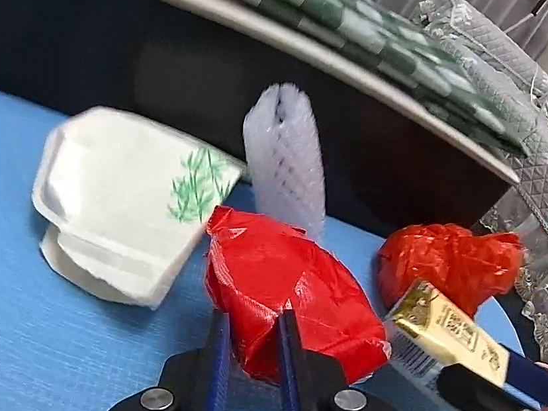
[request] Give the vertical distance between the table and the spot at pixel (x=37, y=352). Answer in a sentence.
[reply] Its height is 0.000 m.
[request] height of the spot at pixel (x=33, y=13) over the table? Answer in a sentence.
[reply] It's 0.059 m up.
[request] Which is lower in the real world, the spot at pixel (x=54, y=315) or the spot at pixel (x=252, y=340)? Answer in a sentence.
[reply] It's the spot at pixel (x=54, y=315).
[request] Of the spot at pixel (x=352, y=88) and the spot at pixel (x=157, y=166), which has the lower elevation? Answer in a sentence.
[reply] The spot at pixel (x=157, y=166) is lower.
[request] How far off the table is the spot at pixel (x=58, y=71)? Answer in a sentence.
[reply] It's 0.028 m up.
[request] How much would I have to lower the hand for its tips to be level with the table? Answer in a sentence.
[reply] I'd estimate 0.056 m.
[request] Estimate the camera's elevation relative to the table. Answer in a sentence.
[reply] It's 0.161 m up.
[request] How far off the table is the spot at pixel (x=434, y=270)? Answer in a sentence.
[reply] It's 0.048 m up.
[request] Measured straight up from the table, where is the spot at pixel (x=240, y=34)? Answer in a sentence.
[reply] Its height is 0.090 m.
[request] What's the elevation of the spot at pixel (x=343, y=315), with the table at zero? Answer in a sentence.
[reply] Its height is 0.064 m.
